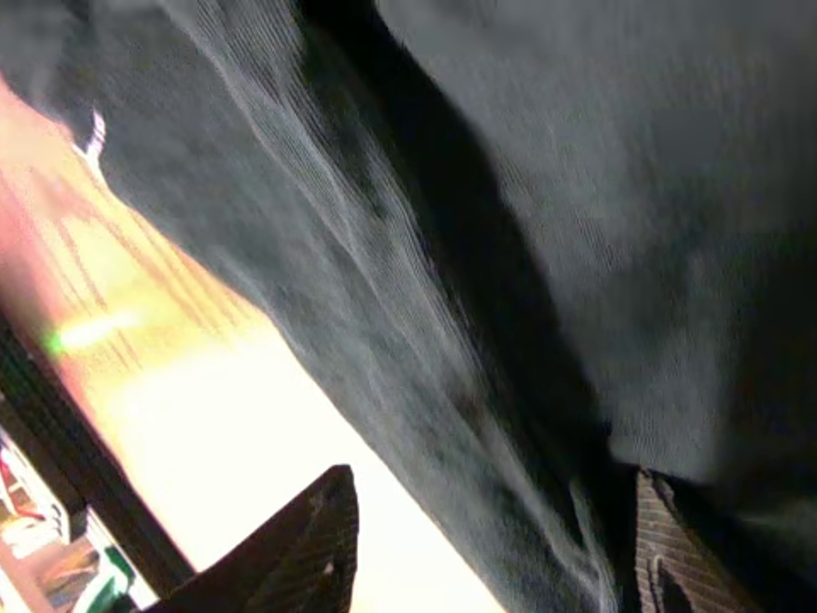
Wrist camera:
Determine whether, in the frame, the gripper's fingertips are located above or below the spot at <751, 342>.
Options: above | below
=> below
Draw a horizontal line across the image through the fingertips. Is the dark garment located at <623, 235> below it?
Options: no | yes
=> no
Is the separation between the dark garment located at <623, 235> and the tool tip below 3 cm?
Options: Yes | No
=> No
